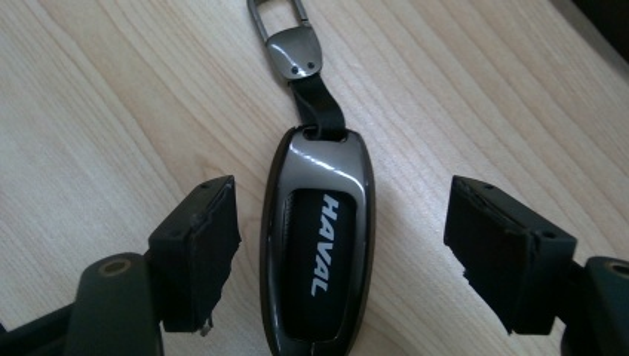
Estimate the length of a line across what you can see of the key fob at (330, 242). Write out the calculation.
Real size: about 4.0 cm
Edges: (262, 238), (373, 246)
Apparent size = sqrt((373 - 262)^2 + (246 - 238)^2) = 111 px
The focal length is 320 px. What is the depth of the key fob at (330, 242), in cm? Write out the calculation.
Depth = focal length * real size / apparent size = 320 * 4.0 / 111 = 11.5 cm
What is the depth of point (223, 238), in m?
0.085
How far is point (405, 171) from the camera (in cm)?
13.4
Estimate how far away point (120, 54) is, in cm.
13.3
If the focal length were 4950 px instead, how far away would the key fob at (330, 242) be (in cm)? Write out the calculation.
Depth = focal length * real size / apparent size = 4950 * 4.0 / 111 = 178.4 cm
